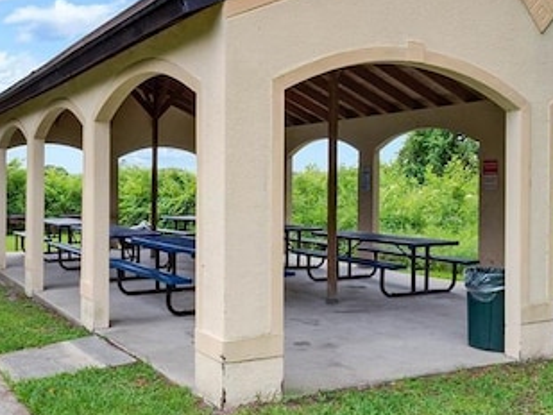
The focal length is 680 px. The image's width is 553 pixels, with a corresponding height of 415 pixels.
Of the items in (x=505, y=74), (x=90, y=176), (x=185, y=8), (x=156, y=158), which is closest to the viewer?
(x=185, y=8)

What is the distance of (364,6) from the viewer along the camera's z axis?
17.3ft

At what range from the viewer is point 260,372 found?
4892mm

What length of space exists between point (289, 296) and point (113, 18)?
4936 mm

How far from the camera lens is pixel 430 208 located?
1702 centimetres

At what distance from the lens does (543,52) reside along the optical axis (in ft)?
20.4

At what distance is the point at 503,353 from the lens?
249 inches

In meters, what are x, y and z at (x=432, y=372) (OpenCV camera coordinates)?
(1.29, 1.37, 5.73)

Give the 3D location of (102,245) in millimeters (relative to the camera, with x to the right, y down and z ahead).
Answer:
(-1838, 405, 7154)

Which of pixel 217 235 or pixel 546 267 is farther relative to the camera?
pixel 546 267

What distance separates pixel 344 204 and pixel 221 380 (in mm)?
14435

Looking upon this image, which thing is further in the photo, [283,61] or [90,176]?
[90,176]

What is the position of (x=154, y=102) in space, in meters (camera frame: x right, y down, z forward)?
(-2.50, -2.15, 13.83)

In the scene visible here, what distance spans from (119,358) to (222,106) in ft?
8.91

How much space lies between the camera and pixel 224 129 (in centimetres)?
468

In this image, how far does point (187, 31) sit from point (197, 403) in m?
2.77

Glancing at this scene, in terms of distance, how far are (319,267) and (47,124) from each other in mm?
5524

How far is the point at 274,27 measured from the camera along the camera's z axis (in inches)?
192

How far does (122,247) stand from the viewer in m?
12.6

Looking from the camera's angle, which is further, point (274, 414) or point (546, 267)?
point (546, 267)

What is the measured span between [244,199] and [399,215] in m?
12.6

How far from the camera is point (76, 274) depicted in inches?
454

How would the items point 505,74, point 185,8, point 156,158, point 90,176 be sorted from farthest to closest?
point 156,158 → point 90,176 → point 505,74 → point 185,8
